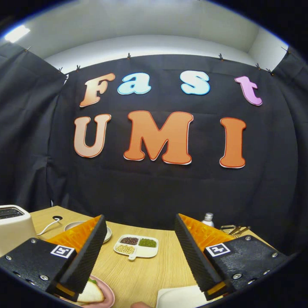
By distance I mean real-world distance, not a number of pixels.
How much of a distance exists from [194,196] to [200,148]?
0.282 metres

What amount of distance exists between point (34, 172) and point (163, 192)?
99.4 centimetres

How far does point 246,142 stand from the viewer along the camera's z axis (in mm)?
636

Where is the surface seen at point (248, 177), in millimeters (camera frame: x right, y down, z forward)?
(508, 136, 616)

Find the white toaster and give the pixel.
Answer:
[2, 229]

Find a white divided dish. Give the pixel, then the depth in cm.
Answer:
(137, 246), 40.1 cm

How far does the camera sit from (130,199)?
746 mm

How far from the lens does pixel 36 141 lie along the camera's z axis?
2.707 feet

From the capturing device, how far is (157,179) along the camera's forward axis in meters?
0.723

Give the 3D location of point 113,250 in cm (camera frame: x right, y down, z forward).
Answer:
(-13.7, 39.5, 37.3)

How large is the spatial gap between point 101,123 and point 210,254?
2.986 ft

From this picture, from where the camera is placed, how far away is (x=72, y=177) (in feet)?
2.861

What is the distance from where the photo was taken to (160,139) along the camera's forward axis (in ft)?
2.422

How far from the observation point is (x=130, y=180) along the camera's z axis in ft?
2.479

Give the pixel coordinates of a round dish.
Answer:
[75, 223]

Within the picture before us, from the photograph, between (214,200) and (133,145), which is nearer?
(214,200)

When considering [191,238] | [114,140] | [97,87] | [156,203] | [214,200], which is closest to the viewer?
[191,238]

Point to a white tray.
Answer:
(180, 297)

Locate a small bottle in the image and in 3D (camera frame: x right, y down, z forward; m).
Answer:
(208, 219), at (0.186, 0.245, 0.395)

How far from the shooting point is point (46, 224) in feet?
1.364

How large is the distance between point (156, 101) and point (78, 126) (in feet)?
1.897

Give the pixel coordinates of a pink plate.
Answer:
[107, 295]

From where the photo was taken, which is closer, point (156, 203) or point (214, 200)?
point (214, 200)
